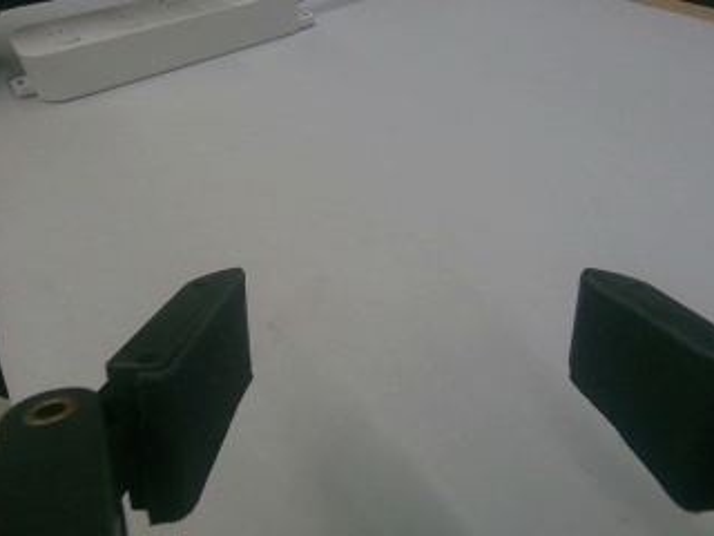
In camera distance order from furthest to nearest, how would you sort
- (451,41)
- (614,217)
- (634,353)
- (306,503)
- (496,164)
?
(451,41) → (496,164) → (614,217) → (306,503) → (634,353)

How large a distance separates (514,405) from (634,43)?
32.8cm

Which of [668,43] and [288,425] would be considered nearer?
[288,425]

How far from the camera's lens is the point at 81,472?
0.051 metres

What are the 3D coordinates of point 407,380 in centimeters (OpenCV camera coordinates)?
(1.7, 3.7, 16.1)

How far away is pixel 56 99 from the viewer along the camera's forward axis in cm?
32.1

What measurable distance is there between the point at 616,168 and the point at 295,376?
7.53 inches

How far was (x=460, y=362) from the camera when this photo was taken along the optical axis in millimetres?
165

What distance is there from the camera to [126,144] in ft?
0.916

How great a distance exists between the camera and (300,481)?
5.48 inches

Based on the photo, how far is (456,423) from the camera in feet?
0.492

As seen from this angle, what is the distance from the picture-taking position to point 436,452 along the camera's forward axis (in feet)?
0.470

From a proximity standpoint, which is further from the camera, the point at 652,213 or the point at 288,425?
the point at 652,213

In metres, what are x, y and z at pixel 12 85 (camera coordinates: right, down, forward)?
(-0.246, -0.130, 0.343)

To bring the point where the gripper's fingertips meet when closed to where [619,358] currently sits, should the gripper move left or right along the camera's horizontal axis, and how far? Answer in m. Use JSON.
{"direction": "right", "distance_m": 0.038}

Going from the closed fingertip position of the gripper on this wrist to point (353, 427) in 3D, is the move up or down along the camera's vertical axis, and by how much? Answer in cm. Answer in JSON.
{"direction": "down", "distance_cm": 4.3}

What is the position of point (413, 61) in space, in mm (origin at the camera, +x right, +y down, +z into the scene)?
(41, -148, 346)

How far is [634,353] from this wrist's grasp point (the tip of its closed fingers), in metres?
0.050

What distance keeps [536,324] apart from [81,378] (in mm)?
162

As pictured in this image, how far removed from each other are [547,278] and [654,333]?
11.8 centimetres

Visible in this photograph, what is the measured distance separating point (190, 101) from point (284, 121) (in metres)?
0.072

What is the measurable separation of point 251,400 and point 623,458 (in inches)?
4.49

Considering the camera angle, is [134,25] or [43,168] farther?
[134,25]

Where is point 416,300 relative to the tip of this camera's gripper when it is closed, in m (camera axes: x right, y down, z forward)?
(0.014, 0.006, 0.074)

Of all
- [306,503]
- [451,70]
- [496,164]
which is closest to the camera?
[306,503]

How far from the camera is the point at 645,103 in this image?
290 millimetres

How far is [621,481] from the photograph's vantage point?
135 mm
